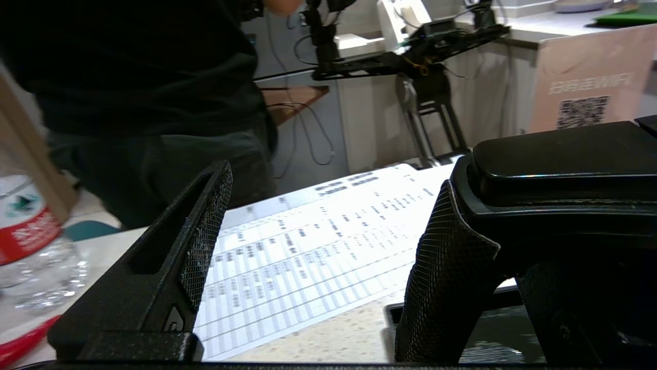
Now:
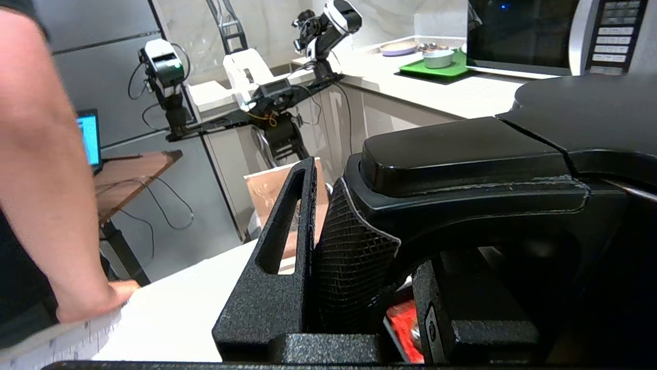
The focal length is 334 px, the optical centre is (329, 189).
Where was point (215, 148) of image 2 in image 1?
[346, 98]
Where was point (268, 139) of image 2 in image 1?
[417, 89]
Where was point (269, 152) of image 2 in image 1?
[414, 104]
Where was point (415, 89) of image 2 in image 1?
hidden
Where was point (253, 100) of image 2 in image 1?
[409, 43]
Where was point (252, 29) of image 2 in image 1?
out of view
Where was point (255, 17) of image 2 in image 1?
out of view
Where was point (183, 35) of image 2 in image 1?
out of view
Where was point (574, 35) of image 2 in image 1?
out of view
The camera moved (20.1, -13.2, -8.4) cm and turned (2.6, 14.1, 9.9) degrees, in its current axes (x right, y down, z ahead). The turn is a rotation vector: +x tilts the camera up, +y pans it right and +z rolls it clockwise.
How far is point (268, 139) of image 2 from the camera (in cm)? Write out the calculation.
Same point in image 1: (417, 89)
Lens distortion: small
With the camera's turn undone = (417, 89) rotated by (-2.6, -14.1, -9.9) degrees = (316, 102)
Parallax in x = 316 − 268 = 48 px
Pixels from centre = 316 − 329 = -13 px
Depth = (focal length × move right − pixels from centre × move ahead) ÷ parallax = (334 × 20.1 − (-13) × (-8.4)) ÷ 48 = (6713.4 − 109.2) ÷ 48 = 6604.2 ÷ 48 = 137.6 cm
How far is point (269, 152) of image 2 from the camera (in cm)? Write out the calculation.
Same point in image 1: (414, 104)
Lens distortion: small
With the camera's turn undone = (414, 104) rotated by (-2.6, -14.1, -9.9) degrees = (316, 116)
Parallax in x = 316 − 269 = 47 px
Pixels from centre = 316 − 329 = -13 px
Depth = (focal length × move right − pixels from centre × move ahead) ÷ parallax = (334 × 20.1 − (-13) × (-8.4)) ÷ 47 = (6713.4 − 109.2) ÷ 47 = 6604.2 ÷ 47 = 140.5 cm
